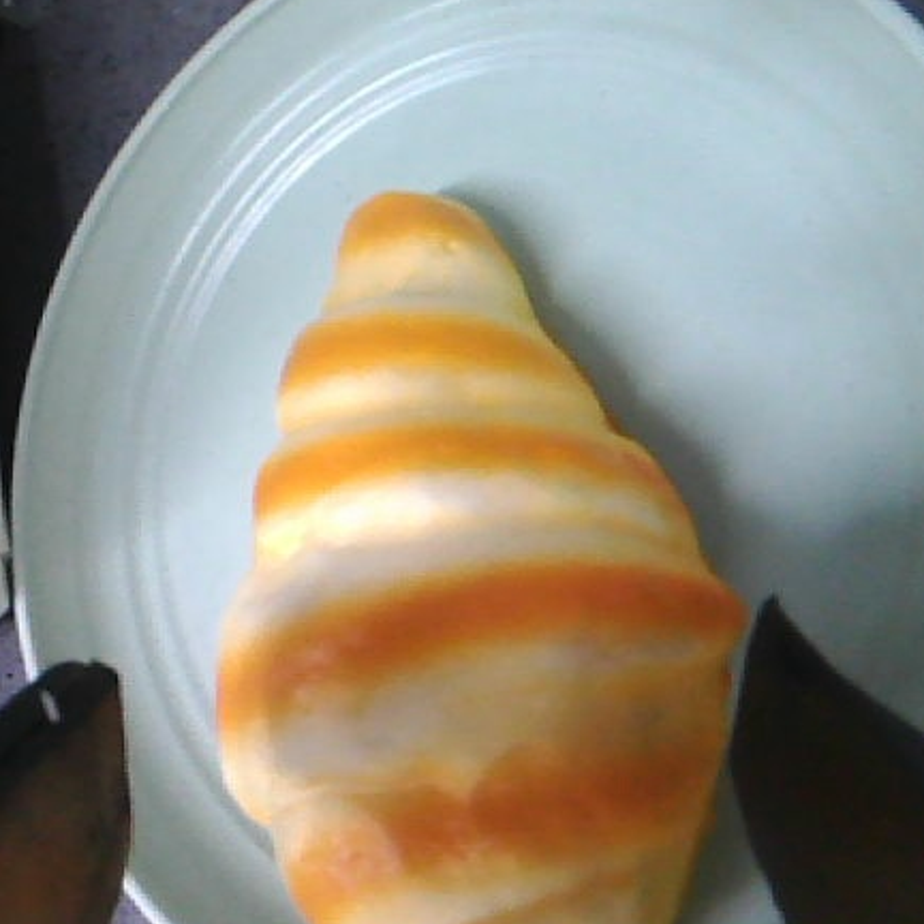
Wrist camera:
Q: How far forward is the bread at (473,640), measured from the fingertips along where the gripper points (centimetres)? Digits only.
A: 1.5
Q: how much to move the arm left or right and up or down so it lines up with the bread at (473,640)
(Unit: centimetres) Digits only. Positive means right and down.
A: [0.6, -0.2]
